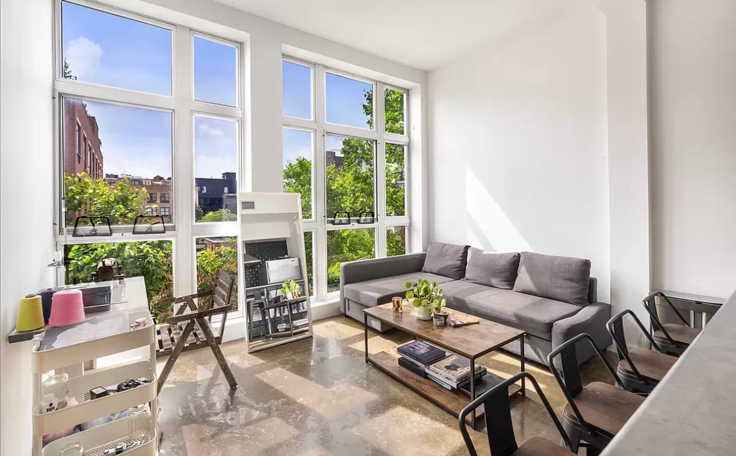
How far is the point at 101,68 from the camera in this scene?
323 cm

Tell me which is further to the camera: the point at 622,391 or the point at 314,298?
the point at 314,298

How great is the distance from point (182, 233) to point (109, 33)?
6.66ft

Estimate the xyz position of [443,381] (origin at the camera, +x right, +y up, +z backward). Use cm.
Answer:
(59, -120, -267)

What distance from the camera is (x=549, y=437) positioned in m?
2.13

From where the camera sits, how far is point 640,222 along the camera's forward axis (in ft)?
10.6

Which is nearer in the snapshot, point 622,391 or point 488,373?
point 622,391

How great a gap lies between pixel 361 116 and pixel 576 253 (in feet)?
11.2

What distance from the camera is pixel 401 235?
5660 mm

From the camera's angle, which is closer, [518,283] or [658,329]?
[658,329]

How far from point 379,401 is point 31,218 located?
2.63 m

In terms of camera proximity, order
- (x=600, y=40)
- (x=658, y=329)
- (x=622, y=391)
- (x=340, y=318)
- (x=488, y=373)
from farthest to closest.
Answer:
(x=340, y=318)
(x=600, y=40)
(x=488, y=373)
(x=658, y=329)
(x=622, y=391)

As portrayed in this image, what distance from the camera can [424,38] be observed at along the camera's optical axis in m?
4.36

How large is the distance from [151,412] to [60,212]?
233 cm

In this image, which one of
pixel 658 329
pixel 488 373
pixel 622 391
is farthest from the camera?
pixel 488 373

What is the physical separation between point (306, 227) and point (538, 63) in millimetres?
3503

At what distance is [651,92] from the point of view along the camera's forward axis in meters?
3.25

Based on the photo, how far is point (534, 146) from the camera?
4.16 metres

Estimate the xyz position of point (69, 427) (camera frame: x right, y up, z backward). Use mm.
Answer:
(-1285, -857, -1471)

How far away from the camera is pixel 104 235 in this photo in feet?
10.5

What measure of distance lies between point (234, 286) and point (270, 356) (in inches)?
40.3

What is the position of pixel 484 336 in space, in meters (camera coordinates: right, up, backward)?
(0.88, -0.82, -2.58)

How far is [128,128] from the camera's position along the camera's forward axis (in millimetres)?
3371
